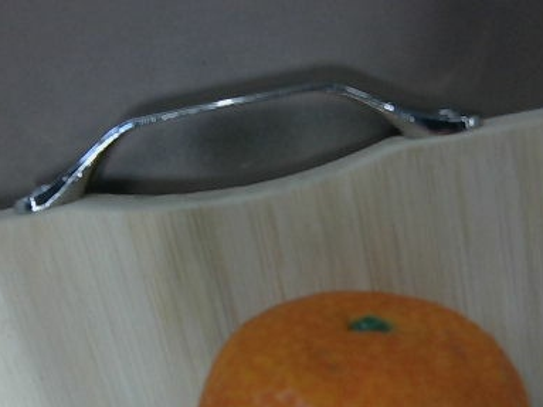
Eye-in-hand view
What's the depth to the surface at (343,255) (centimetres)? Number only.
16.7
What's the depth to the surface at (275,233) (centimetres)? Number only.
16.8
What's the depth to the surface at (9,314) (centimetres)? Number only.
18.1
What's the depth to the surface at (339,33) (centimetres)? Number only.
16.2
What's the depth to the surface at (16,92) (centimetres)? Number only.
17.6
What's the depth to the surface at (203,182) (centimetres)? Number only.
17.4
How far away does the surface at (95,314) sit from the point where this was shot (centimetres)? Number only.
17.9
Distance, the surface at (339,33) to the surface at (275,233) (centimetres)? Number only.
5.2
